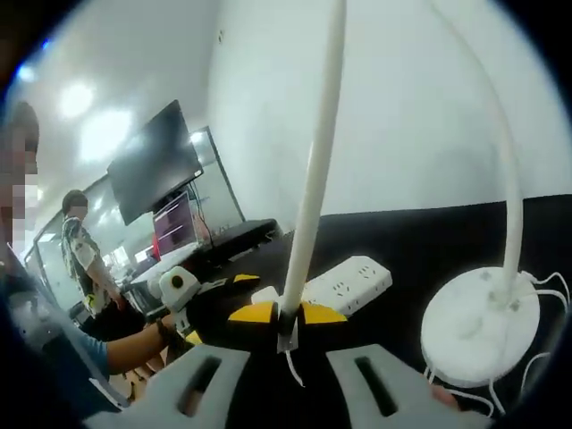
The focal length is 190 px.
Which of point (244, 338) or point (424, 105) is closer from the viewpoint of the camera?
point (244, 338)

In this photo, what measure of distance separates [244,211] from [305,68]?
2258mm

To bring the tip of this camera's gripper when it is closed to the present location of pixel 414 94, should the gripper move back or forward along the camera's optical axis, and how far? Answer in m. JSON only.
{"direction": "forward", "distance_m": 0.211}

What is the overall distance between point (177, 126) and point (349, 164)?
1016 millimetres

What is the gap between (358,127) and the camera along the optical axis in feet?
1.87

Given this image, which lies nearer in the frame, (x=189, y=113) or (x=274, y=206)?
(x=274, y=206)

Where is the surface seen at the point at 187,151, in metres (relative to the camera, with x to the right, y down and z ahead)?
(-0.544, -0.348, 0.875)

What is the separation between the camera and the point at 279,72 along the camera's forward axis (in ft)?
2.50

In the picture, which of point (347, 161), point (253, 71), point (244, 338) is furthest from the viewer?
point (253, 71)

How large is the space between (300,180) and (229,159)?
1534 millimetres

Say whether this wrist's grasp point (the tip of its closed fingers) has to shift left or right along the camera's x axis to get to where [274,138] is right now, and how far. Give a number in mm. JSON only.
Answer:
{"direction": "left", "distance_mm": 93}

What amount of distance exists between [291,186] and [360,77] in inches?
31.76

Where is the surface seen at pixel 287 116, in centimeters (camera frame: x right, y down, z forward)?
(-0.3, -52.0, 89.3)

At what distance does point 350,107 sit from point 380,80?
0.16 metres

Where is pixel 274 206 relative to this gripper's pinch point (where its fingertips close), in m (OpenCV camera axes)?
(-0.122, -0.131, 1.464)

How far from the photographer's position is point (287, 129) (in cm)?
94.5

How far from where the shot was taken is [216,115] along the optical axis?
6.627 feet

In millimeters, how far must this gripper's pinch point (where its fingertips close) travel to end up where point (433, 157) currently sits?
506

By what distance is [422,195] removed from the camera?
0.46 meters

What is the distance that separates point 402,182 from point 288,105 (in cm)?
66.6

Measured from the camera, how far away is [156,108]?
1.49m

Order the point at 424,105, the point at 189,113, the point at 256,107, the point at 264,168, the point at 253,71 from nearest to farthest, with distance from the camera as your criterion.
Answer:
the point at 424,105, the point at 253,71, the point at 256,107, the point at 264,168, the point at 189,113

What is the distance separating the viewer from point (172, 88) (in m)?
1.36

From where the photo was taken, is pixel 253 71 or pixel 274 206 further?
pixel 274 206

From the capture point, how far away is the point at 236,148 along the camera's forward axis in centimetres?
185.6

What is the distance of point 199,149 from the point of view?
2.68 m

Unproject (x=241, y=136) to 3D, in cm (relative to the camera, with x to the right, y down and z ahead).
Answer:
(-42.3, -72.9, 158.7)
